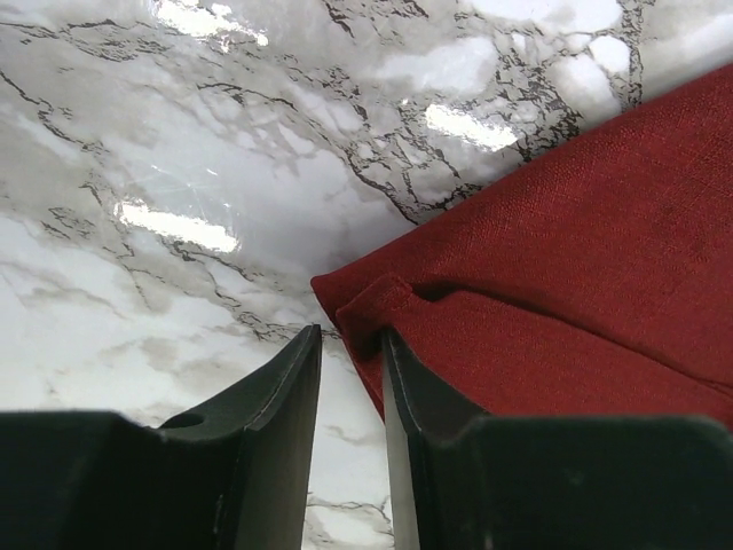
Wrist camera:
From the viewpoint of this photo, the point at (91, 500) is 3 cm away.
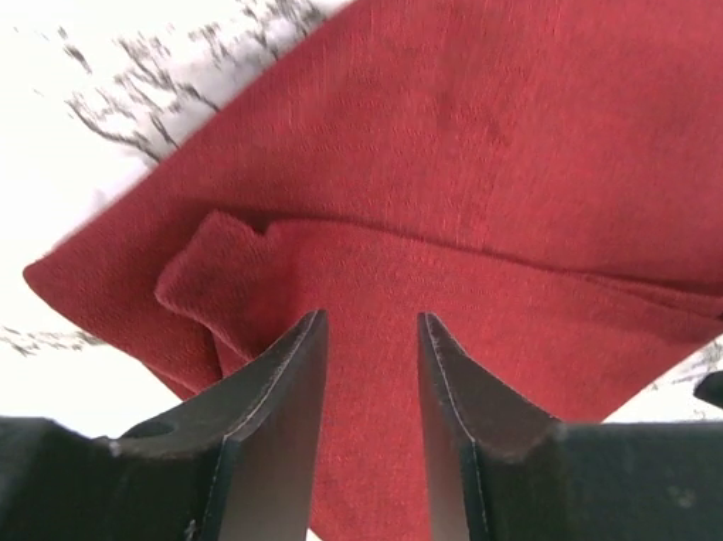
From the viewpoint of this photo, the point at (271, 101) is 17 cm away.
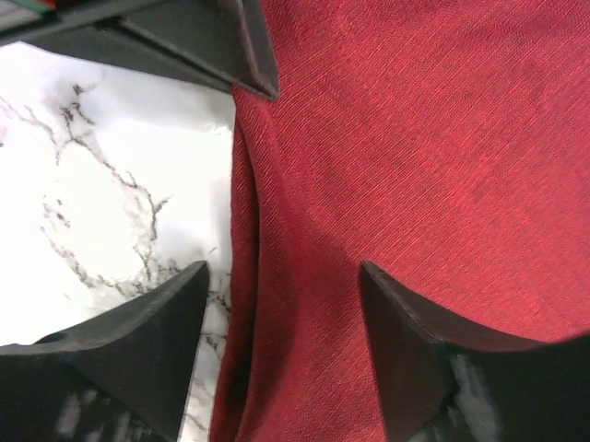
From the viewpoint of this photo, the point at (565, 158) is 19 cm away.
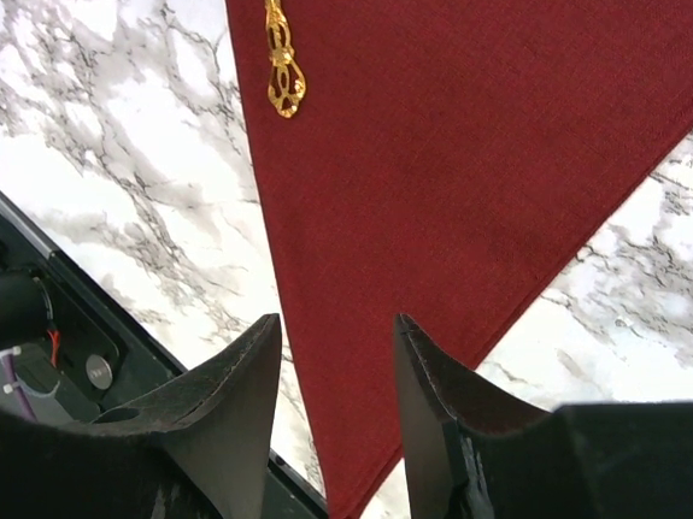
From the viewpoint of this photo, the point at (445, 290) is 25 cm away.
